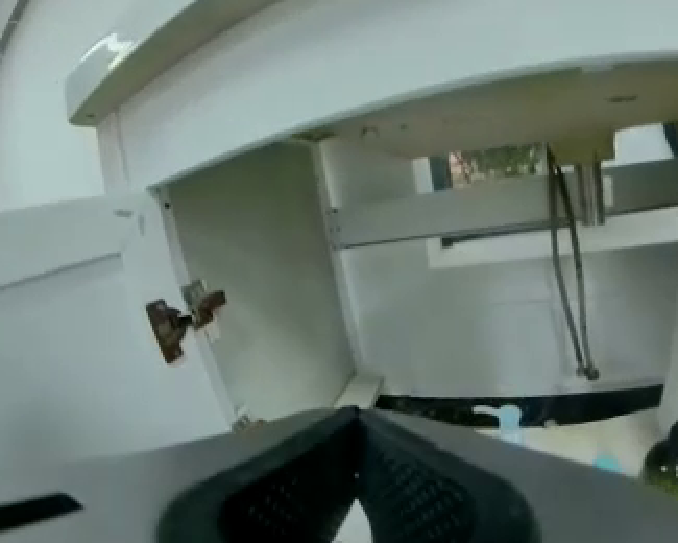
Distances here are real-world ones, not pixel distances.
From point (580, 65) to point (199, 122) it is 255 millimetres.
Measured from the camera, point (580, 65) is 117 millimetres away.
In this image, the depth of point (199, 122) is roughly 218 millimetres.
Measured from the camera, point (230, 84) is 197 millimetres away.
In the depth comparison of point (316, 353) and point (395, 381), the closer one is point (316, 353).
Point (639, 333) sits 491 millimetres from the camera.
